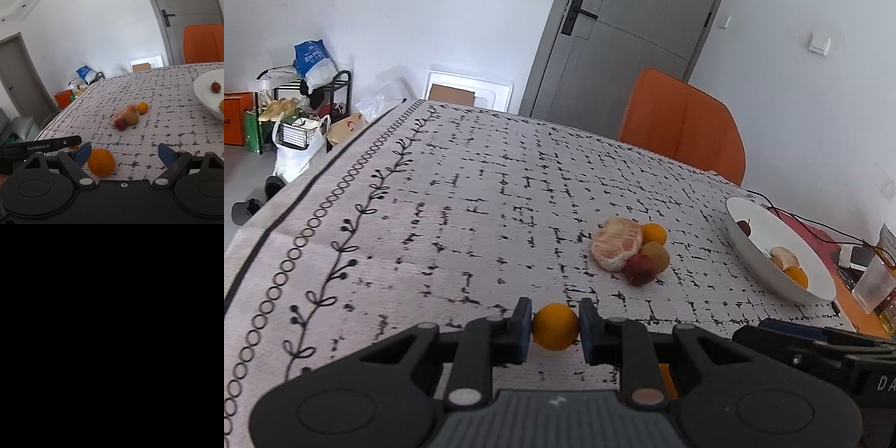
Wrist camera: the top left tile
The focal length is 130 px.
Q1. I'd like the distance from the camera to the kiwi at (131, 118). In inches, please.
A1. 9.5 in

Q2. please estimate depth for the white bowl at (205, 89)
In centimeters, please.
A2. 21.7 cm

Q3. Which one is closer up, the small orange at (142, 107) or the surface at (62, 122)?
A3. the small orange at (142, 107)

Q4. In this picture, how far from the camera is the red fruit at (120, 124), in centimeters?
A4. 24.4 cm

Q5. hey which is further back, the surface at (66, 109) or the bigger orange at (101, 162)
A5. the surface at (66, 109)

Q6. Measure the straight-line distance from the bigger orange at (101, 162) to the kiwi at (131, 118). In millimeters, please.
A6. 109 mm

